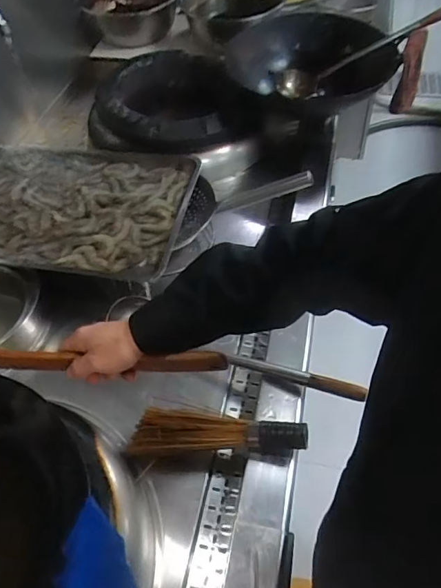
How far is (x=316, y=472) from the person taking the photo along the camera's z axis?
1422 millimetres

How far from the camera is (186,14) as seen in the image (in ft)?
5.591

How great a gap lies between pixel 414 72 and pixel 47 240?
97.7 centimetres

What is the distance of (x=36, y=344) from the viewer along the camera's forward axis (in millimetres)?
1021

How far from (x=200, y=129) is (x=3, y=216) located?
0.516m

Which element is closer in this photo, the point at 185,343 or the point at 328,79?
the point at 185,343

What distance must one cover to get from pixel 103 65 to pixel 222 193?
0.717 m

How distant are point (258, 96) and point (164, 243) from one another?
1.899 feet

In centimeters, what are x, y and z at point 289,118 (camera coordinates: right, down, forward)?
(18.5, -47.2, 131.4)

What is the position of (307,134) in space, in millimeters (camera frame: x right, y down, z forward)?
(237, -433, 1320)

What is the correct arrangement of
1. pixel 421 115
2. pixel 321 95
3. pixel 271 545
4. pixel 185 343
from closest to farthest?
pixel 185 343, pixel 271 545, pixel 321 95, pixel 421 115

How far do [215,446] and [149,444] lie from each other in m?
0.107

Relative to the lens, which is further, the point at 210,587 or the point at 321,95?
the point at 321,95

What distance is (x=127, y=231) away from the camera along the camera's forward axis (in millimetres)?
1017

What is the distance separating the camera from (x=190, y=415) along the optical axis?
796 mm

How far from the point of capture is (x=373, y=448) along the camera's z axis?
0.520 m

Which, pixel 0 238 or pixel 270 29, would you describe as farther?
pixel 270 29

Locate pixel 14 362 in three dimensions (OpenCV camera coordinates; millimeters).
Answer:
(-261, 88, 612)

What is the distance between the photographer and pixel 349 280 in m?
0.497

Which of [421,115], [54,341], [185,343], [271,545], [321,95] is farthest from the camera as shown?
[421,115]

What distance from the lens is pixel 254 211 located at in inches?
43.38

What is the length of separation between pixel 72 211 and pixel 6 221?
0.476 feet

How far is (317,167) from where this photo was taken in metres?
1.386
